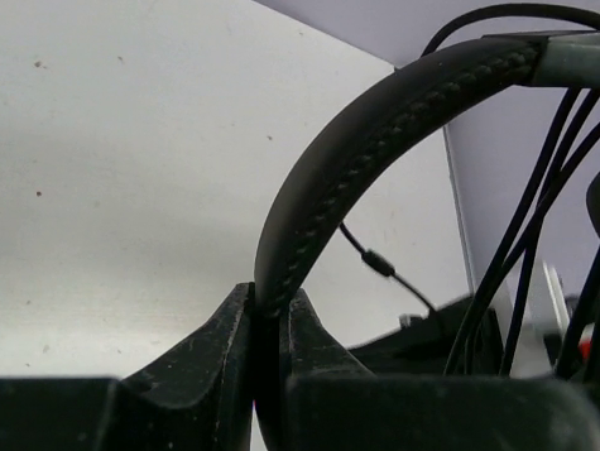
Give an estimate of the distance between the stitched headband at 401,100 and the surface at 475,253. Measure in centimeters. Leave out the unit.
86.0

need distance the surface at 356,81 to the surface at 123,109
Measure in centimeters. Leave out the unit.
40.6

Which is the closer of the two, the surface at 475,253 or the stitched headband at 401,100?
stitched headband at 401,100

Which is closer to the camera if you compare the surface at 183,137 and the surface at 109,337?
surface at 109,337

